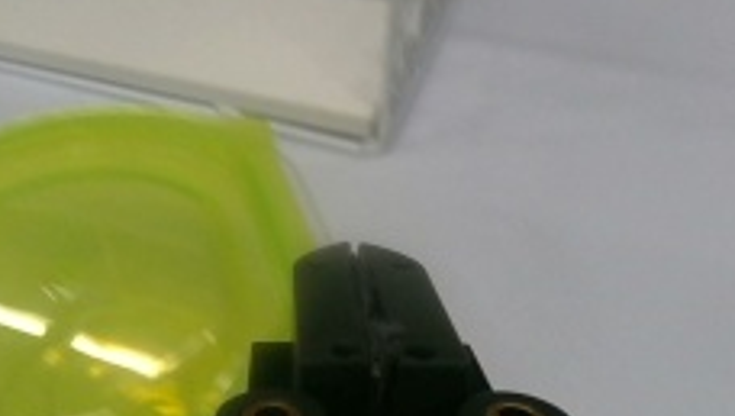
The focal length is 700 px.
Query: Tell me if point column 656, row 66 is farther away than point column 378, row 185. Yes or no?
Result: Yes.
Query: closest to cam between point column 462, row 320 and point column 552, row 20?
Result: Point column 462, row 320.
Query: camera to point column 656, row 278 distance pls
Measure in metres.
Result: 0.224m.
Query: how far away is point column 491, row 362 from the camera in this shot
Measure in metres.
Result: 0.198m.
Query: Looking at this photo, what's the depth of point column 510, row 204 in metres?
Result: 0.243m.
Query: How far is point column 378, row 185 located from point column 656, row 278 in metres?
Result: 0.092m.
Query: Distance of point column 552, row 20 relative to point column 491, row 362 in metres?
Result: 0.180m.
